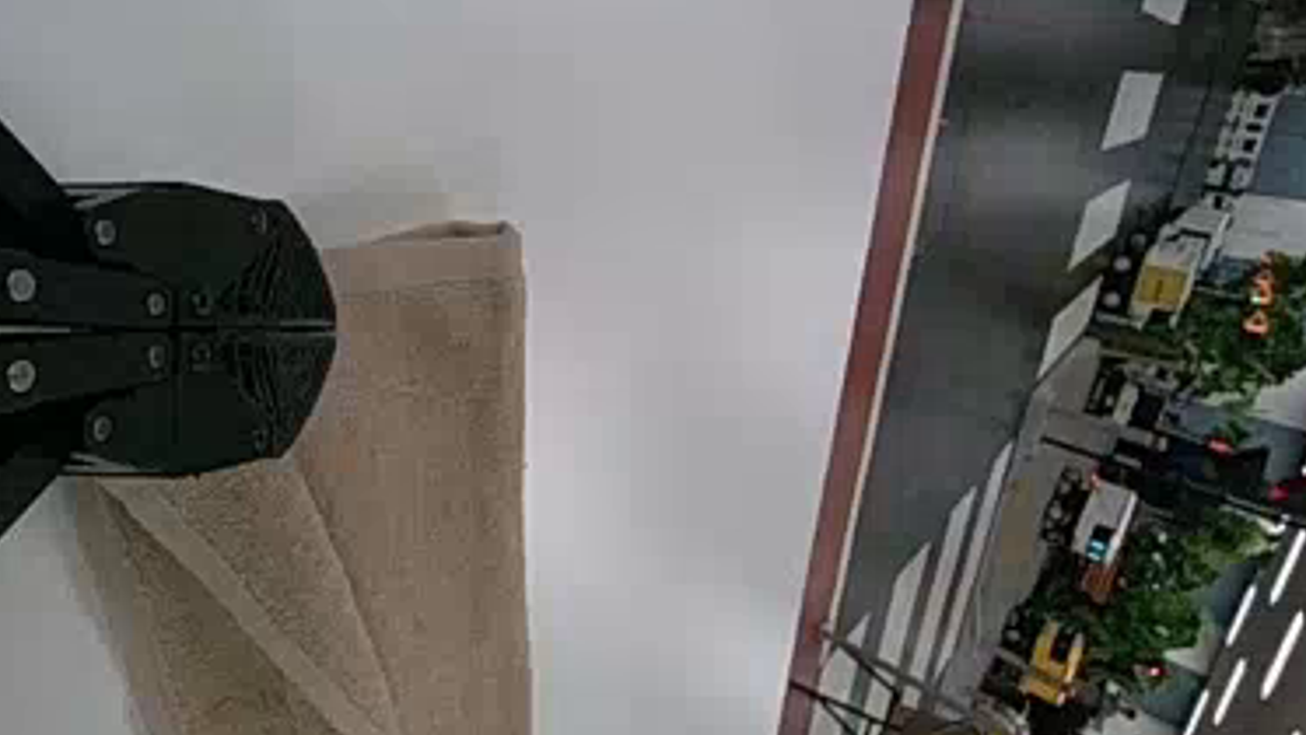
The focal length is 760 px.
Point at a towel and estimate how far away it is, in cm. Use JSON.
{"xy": [306, 575], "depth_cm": 25.0}
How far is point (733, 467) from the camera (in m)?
0.51
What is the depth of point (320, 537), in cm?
25.3
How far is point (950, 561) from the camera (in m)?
5.54
